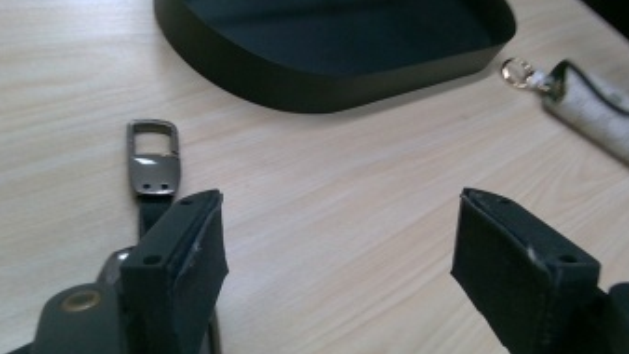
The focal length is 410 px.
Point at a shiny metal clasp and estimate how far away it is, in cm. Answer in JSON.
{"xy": [155, 168], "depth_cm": 16.6}
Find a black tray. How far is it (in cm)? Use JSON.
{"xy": [317, 40], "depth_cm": 26.4}
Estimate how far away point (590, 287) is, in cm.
6.7
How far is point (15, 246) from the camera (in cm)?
13.9
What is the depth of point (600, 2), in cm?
52.6
